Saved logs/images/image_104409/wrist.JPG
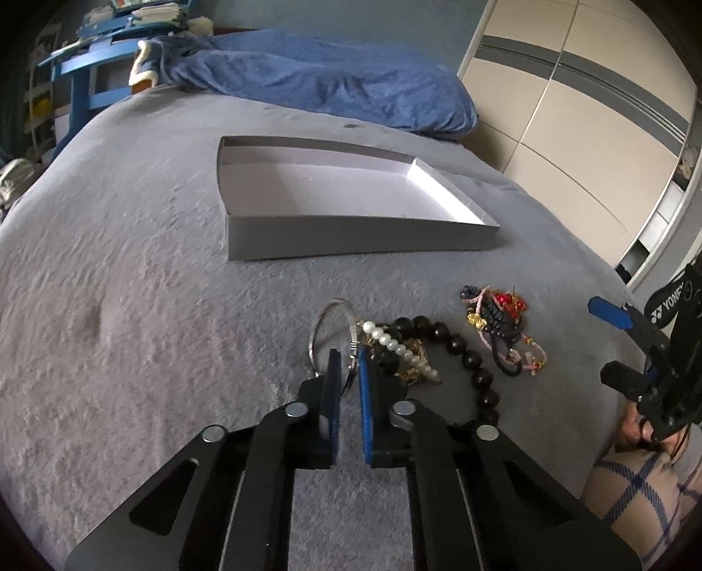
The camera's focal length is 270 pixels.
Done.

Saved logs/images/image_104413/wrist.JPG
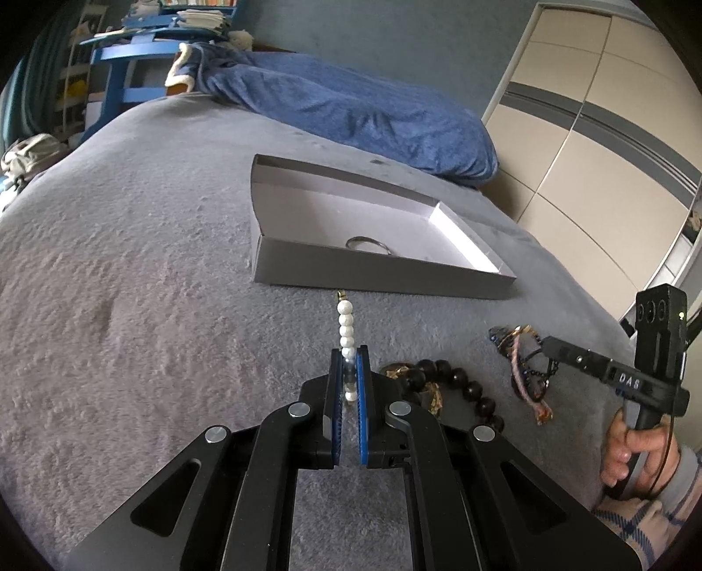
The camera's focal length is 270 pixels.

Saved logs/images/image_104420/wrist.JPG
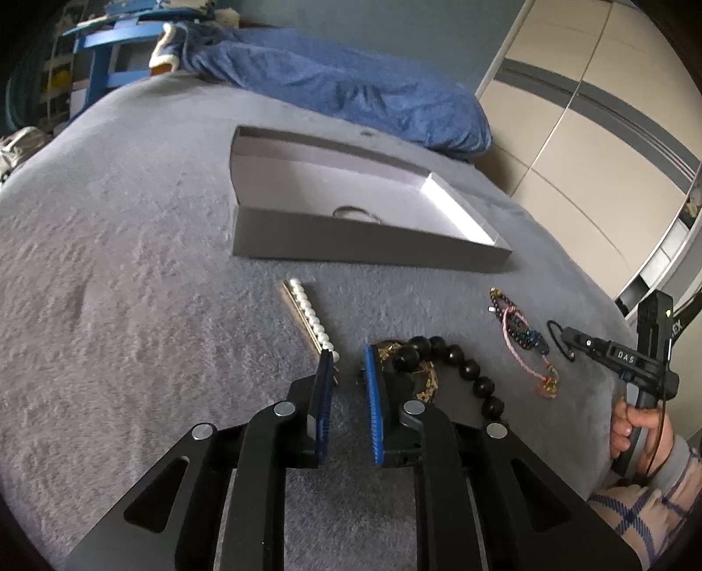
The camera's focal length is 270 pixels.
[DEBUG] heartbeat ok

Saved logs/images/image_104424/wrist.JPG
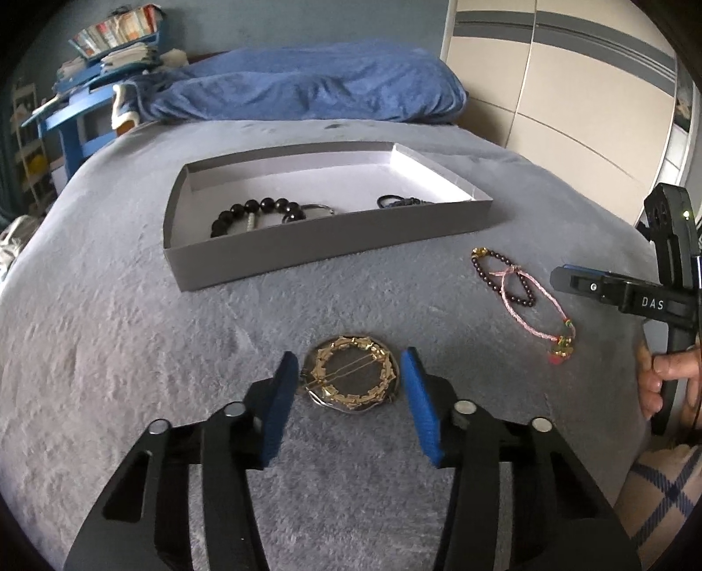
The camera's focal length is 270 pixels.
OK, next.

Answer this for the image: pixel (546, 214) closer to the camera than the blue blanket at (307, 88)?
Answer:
yes
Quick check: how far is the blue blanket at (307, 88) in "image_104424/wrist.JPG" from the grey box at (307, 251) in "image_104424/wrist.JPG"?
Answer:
905 mm
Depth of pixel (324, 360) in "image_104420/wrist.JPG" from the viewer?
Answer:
The camera is 105 mm from pixel (324, 360) in "image_104420/wrist.JPG".
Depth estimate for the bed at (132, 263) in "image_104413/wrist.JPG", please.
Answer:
It's roughly 137 mm from the lens.
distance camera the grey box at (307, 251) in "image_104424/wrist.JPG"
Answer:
I'd estimate 180 mm.
